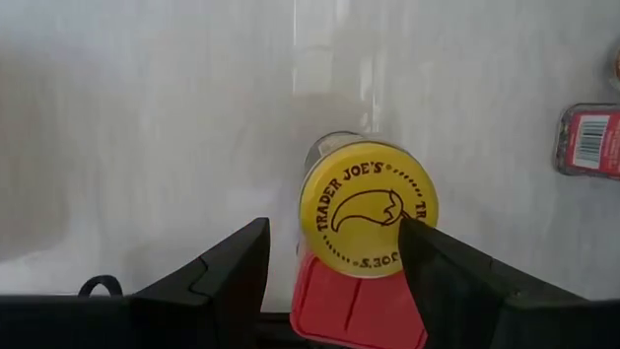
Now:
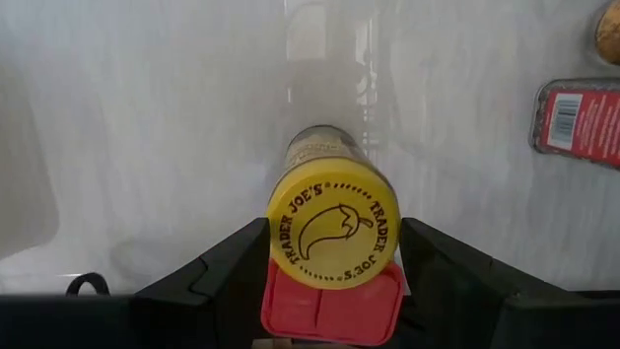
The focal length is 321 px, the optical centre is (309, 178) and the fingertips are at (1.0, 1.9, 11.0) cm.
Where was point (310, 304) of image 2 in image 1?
[344, 297]
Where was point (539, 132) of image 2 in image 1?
[563, 153]
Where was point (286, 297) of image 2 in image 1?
[320, 289]
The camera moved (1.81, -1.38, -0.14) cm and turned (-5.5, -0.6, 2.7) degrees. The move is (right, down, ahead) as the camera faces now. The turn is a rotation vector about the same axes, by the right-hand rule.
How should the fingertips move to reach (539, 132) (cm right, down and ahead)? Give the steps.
Match in image 1: (563, 153)
Lens distortion: small
Without the rotation = (563, 153) rotated by (5.5, 0.6, -2.7) degrees = (570, 109)
Shift in x = 570 − 539 = 31 px
Pixels from centre = 570 − 309 = 261 px
Depth = (focal length × move right − pixels from centre × move ahead) ÷ shift = (321 × 1.81 − 261 × (-0.14)) ÷ 31 = (581.01 − (-36.54)) ÷ 31 = 617.55 ÷ 31 = 19.9 cm
Right of the camera ≈ 14.5 cm
Down from the camera ≈ -2.9 cm
From the fingertips = (right, down, depth) − fingertips = (14.5, -2.9, 19.9) − (1.0, 1.9, 11.0) = (13.5, -4.8, 8.9) cm
Between the fingers? no
